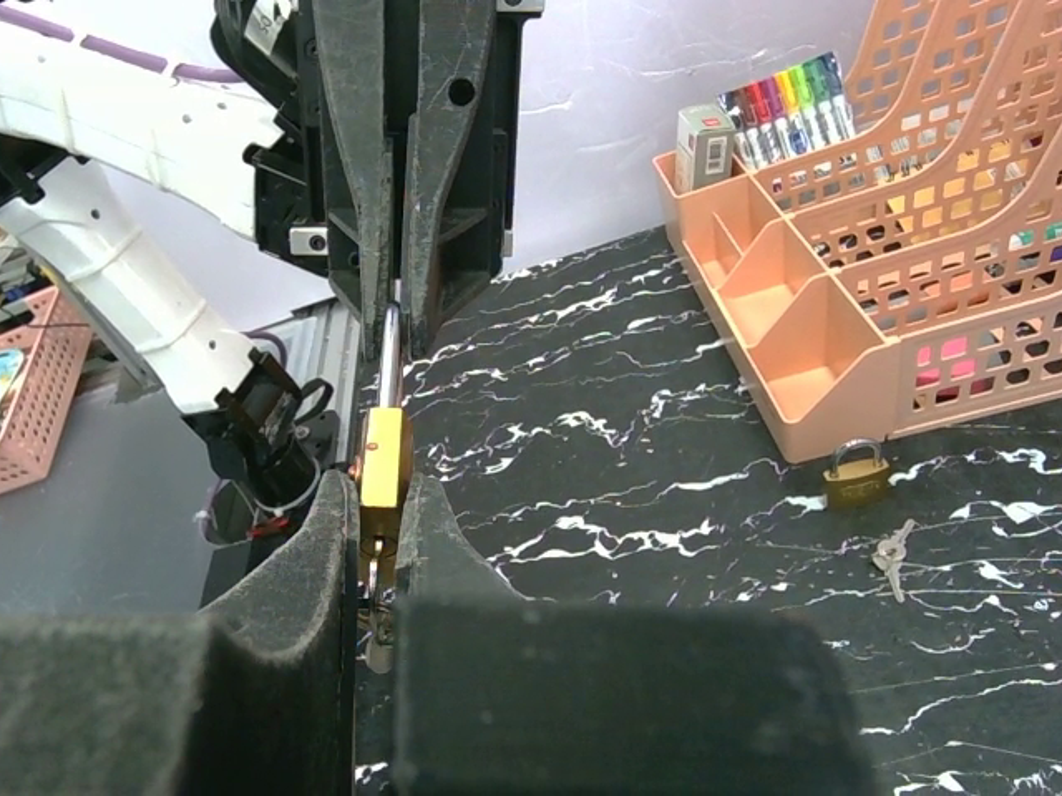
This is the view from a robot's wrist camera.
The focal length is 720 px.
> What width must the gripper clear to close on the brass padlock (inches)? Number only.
1.5
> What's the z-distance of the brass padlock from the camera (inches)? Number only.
17.3
